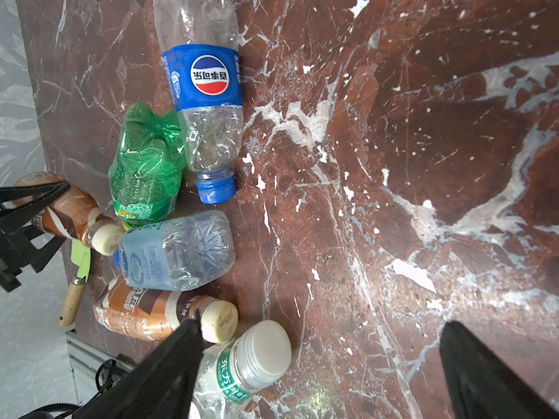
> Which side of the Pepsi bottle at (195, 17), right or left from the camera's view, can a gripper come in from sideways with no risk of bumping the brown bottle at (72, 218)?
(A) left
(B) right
B
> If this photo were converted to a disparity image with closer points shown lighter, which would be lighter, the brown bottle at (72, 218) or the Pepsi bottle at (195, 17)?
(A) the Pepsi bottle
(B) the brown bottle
A
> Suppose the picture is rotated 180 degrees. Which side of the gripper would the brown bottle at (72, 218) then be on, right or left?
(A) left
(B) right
B
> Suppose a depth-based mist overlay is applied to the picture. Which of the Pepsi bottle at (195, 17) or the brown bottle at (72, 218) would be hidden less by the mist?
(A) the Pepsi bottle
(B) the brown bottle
A
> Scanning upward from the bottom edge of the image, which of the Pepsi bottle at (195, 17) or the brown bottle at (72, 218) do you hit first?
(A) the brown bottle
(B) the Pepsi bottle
A
